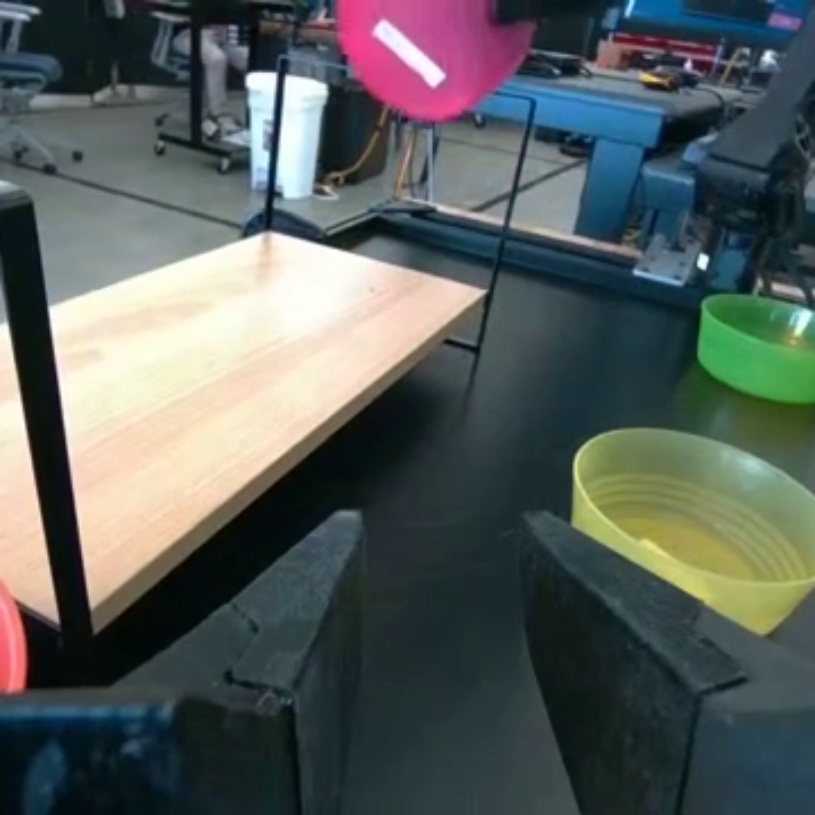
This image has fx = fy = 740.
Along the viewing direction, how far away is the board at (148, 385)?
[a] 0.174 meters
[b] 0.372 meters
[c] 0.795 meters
[b] 0.372 meters
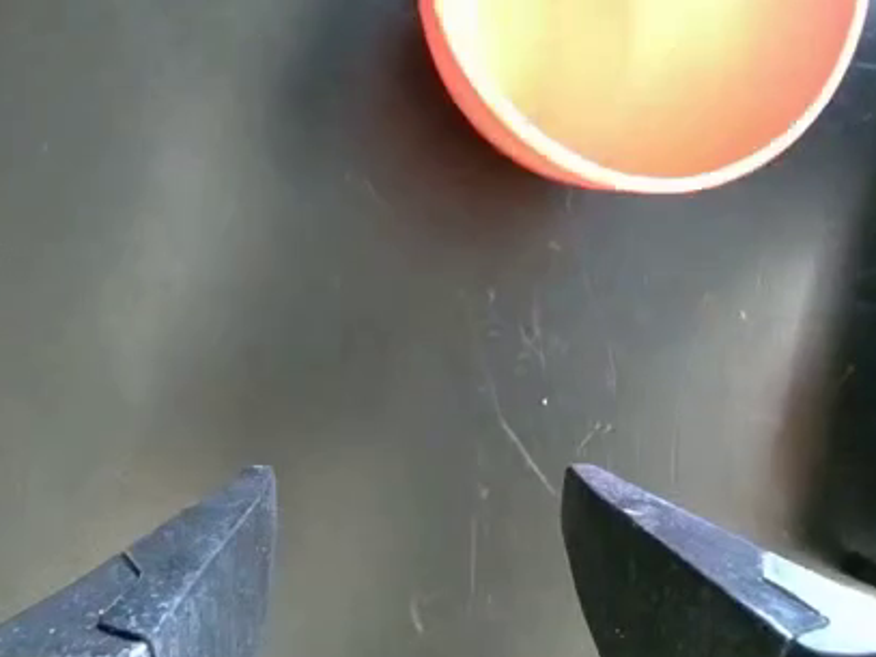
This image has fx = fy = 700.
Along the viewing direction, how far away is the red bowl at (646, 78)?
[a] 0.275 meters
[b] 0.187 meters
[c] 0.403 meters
[a] 0.275 meters
